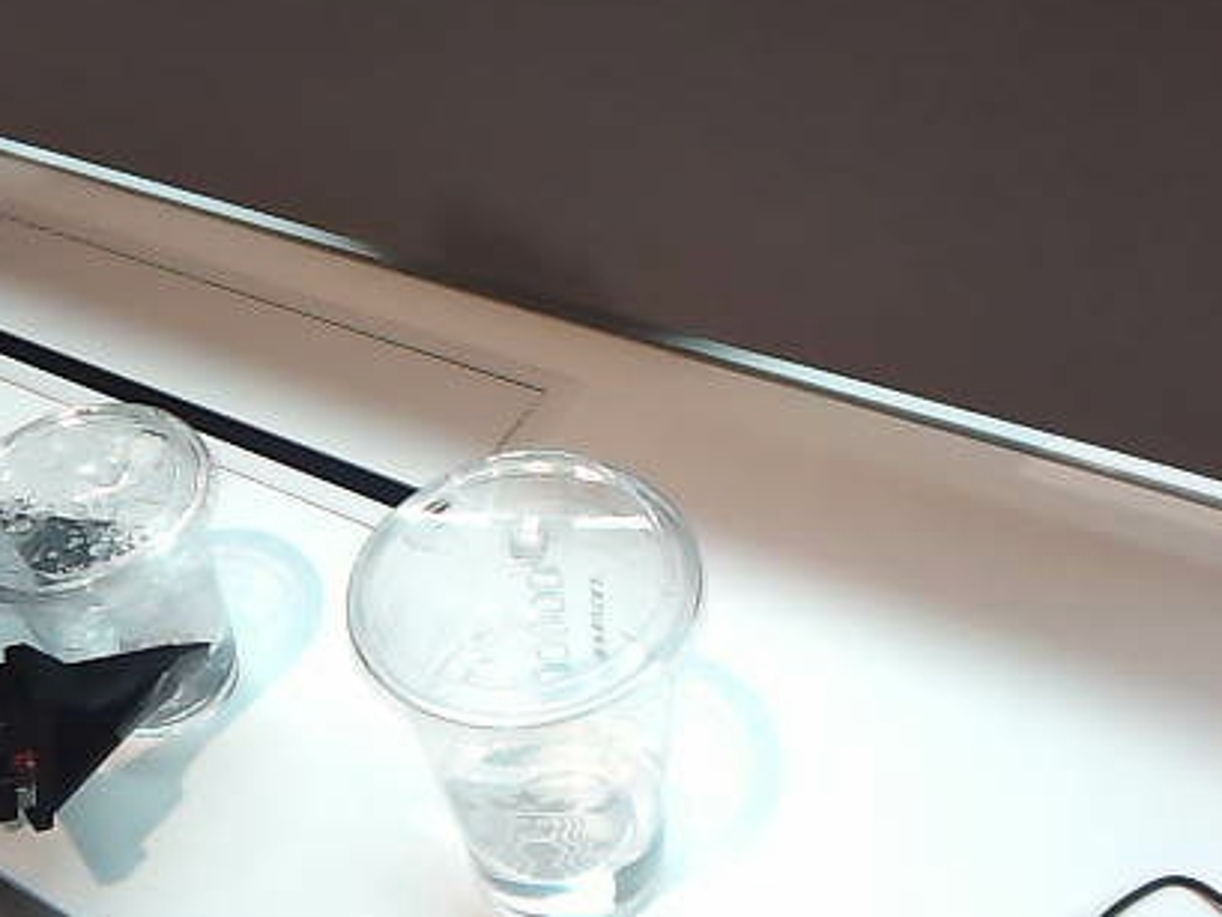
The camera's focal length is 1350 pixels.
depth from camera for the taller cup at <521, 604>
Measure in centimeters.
35.9 centimeters
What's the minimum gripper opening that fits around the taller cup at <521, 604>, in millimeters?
79 millimeters
